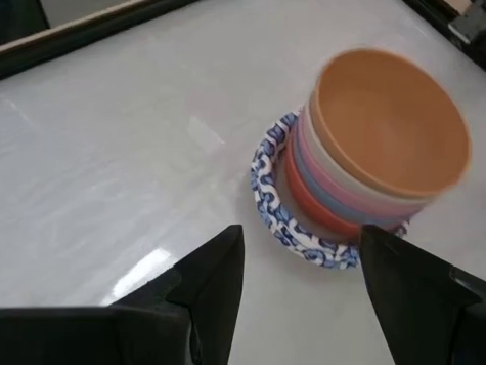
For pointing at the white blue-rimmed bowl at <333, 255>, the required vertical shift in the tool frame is down.
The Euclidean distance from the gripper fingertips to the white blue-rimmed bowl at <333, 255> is 17.0 cm.
